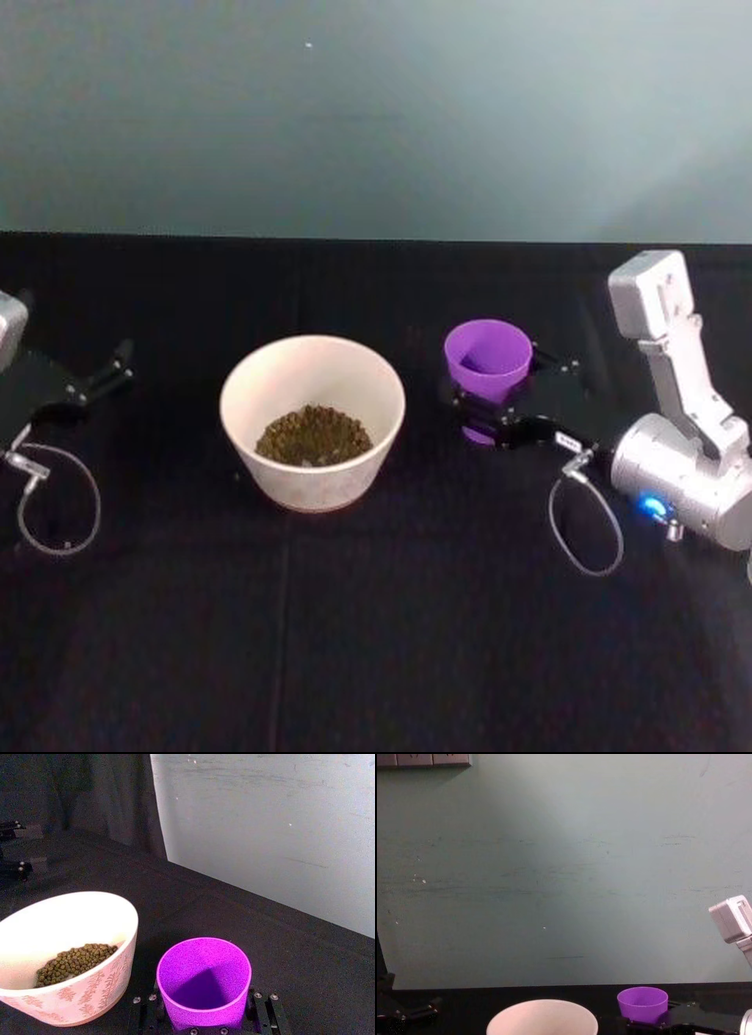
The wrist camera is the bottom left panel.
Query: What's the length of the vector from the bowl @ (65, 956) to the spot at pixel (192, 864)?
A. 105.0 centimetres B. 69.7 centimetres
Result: B.
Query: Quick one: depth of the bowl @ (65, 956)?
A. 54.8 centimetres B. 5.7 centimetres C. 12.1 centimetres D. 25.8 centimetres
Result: D.
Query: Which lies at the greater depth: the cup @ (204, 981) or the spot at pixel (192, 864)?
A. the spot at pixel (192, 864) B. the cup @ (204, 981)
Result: A.
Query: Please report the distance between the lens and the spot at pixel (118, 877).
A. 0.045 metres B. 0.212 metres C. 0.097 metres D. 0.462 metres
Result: D.
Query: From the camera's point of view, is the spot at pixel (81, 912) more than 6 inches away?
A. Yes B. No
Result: A.
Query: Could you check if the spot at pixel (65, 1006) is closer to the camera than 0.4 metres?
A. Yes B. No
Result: A.
